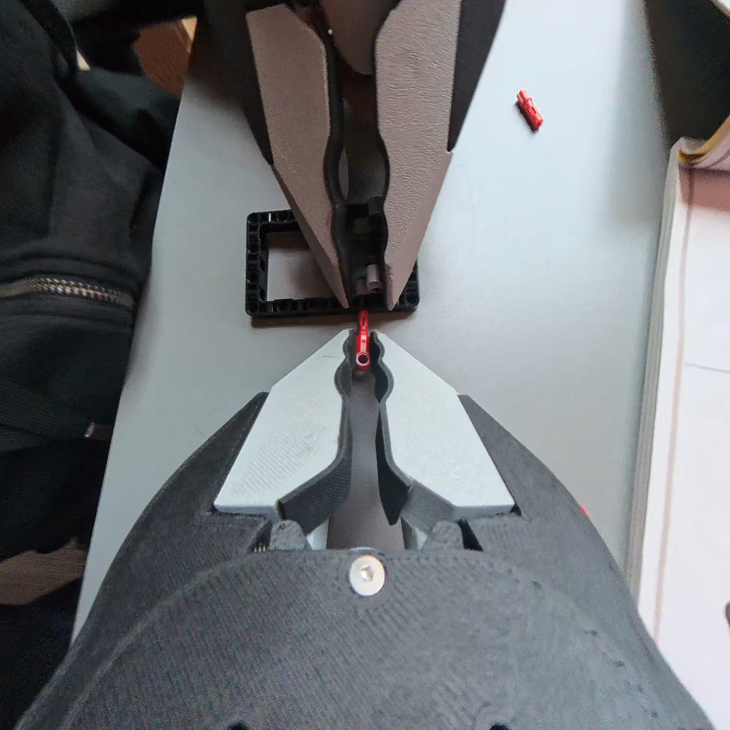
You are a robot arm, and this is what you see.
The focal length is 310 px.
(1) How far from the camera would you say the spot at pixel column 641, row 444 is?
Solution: around 13.2 cm
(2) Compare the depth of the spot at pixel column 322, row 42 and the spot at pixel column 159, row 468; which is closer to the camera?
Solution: the spot at pixel column 322, row 42
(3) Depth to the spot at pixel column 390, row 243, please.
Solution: around 12.3 cm
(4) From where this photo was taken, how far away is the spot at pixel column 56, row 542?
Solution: around 21.5 cm
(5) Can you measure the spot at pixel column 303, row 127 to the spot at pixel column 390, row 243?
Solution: around 5.0 cm
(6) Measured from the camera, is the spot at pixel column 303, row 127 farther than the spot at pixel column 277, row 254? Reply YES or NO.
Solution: NO
